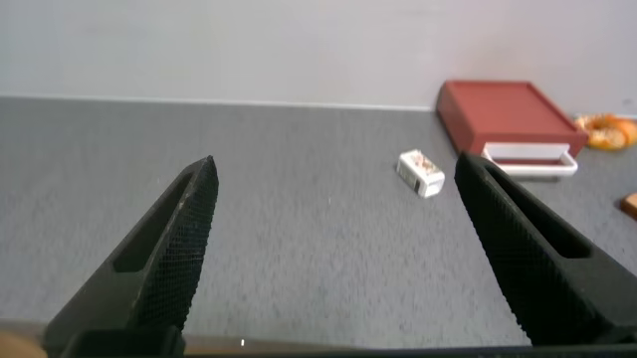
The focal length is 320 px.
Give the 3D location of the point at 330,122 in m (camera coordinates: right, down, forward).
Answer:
(0.042, -0.126, 0.735)

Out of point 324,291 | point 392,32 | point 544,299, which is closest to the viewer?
point 544,299

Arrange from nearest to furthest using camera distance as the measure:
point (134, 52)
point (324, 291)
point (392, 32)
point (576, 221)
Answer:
point (324, 291) < point (576, 221) < point (392, 32) < point (134, 52)

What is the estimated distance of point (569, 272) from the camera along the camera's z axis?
2.71 inches

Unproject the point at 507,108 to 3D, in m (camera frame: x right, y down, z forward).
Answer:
(0.386, -0.137, 0.633)

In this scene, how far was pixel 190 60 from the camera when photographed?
746 mm

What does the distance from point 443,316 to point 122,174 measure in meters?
0.583

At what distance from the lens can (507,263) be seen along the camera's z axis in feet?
0.292

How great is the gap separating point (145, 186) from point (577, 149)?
77.8 cm

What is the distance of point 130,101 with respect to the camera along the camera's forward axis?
81.5 cm

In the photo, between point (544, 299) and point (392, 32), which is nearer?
point (544, 299)

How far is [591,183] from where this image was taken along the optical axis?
0.578 m

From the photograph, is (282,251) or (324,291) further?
(282,251)

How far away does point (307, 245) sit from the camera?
0.478m

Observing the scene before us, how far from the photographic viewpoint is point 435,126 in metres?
0.719

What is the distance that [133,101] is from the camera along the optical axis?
0.815 m

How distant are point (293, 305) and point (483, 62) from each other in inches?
25.38

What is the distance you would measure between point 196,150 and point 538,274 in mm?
653

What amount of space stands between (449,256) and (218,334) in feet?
1.078

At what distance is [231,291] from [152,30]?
2.011 feet

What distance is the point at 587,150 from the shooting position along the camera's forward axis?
0.650 metres

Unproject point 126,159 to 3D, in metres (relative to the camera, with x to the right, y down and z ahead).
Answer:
(-0.367, -0.036, 0.633)

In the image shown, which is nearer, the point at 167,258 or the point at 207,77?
the point at 167,258
